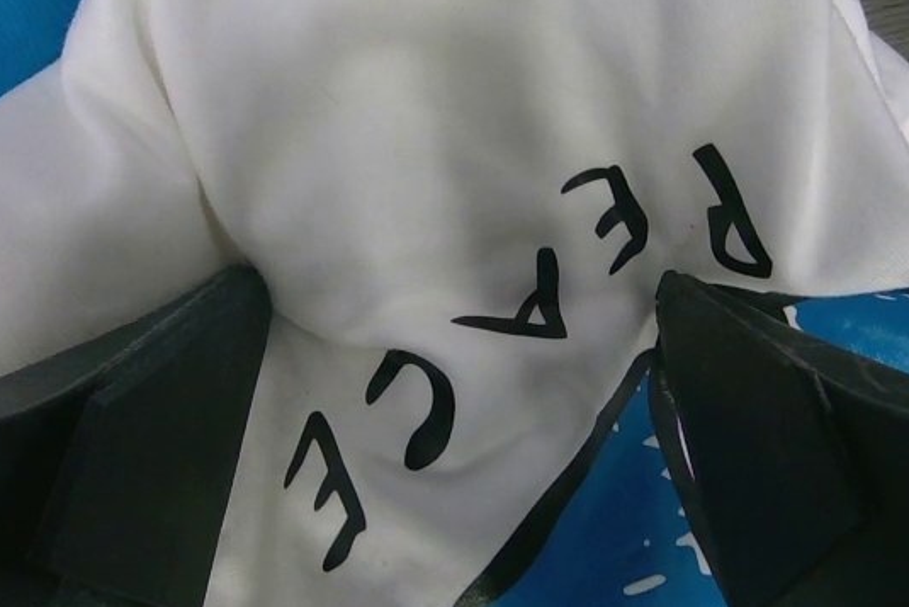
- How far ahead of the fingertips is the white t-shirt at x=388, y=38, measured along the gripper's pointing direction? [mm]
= 20
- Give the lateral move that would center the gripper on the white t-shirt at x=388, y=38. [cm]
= left 1.3
